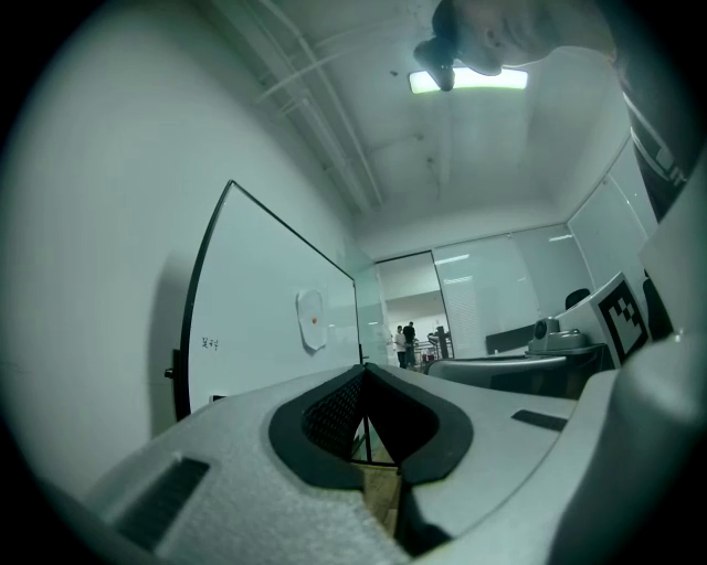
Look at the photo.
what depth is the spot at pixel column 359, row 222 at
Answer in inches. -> Approx. 115.6 inches.
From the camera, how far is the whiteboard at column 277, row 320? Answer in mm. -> Approx. 595 millimeters.
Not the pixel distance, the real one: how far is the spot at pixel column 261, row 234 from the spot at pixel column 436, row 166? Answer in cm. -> Approx. 292.1 centimeters.
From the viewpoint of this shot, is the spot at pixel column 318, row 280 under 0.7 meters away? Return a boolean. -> False
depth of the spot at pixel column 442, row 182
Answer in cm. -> Approx. 242.3 centimeters.
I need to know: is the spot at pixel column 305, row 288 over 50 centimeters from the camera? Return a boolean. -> True
